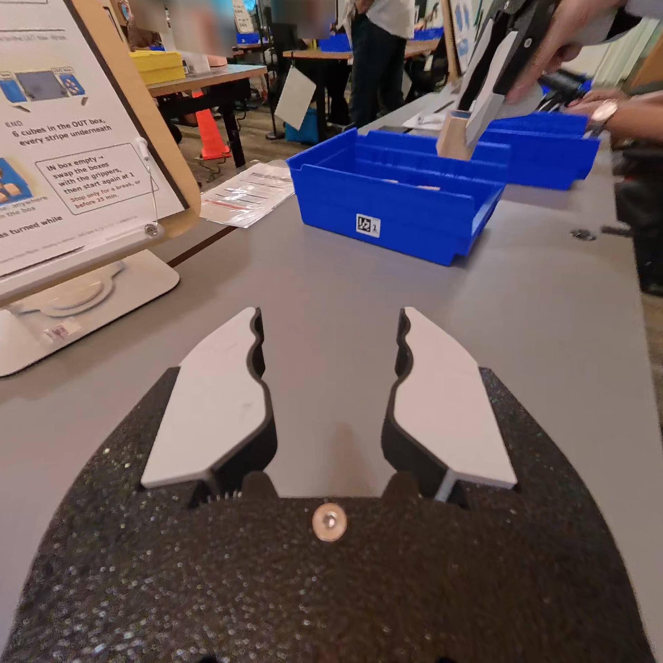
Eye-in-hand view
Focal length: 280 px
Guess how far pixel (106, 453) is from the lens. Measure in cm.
6 cm, roughly.
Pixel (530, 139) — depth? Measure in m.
It's 0.57 m away.
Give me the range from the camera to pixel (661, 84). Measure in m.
That's 2.02 m.
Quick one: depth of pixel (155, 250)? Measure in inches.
It's roughly 18 in from the lens.
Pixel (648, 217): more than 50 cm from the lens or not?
Yes
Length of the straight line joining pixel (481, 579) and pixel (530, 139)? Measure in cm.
I get 78 cm.
